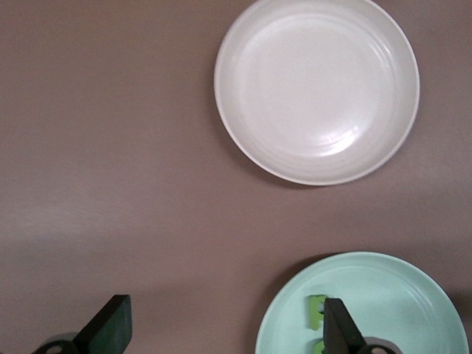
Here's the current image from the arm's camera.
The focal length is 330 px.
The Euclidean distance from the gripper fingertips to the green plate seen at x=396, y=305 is 9 inches.
